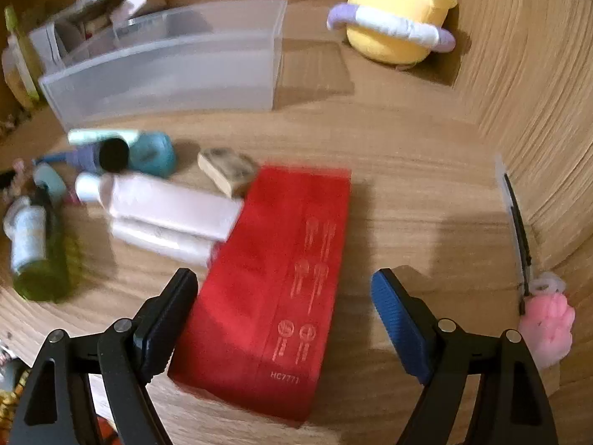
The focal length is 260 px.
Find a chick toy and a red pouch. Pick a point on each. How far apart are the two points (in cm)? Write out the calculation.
Chick toy: at (393, 14), depth ≈ 19.1 cm
Red pouch: at (251, 344), depth ≈ 8.5 cm
Difference across the image ≈ 27.2 cm
Depth difference = 19.1 - 8.5 = 10.6 cm
Distance = √(difference across the image² + depth difference²) = √(27.2² + 10.6²) = 29.2 cm
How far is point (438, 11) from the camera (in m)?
0.18
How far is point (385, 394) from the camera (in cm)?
9.2
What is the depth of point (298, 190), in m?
0.14
